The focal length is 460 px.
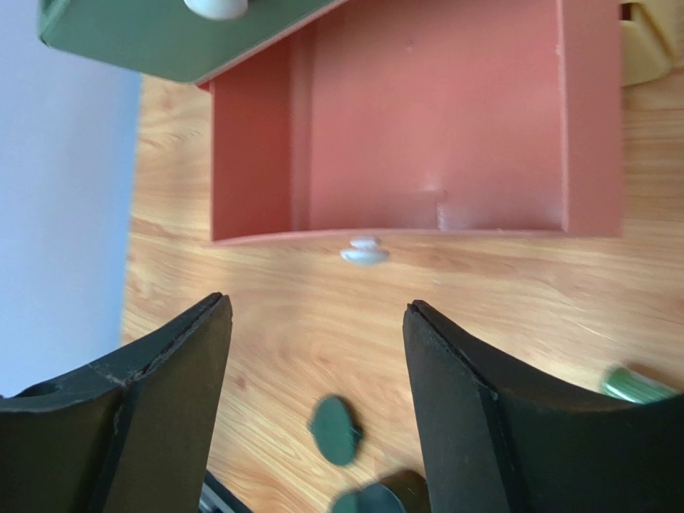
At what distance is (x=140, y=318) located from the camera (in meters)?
0.655

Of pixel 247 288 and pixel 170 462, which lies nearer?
pixel 170 462

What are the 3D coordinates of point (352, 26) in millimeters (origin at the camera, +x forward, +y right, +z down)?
(254, 5, -128)

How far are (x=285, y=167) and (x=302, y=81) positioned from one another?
0.177 ft

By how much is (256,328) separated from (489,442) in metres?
0.388

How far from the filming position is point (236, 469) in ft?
1.511

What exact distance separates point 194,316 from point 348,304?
245mm

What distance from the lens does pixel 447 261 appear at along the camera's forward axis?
298mm

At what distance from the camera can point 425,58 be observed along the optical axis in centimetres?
22.2

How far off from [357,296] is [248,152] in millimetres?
142

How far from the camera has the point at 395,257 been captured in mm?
329

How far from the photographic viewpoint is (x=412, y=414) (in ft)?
1.025

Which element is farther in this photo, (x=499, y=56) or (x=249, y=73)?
(x=249, y=73)

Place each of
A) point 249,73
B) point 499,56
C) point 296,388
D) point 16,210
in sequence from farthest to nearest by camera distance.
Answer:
point 16,210 > point 296,388 > point 249,73 > point 499,56

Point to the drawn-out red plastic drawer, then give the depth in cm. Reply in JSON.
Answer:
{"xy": [432, 129], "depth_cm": 21.9}

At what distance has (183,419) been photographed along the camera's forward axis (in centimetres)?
10.2

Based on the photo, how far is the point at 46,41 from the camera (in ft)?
0.654

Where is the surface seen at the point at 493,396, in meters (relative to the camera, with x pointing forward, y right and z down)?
(0.074, 0.024, 0.022)
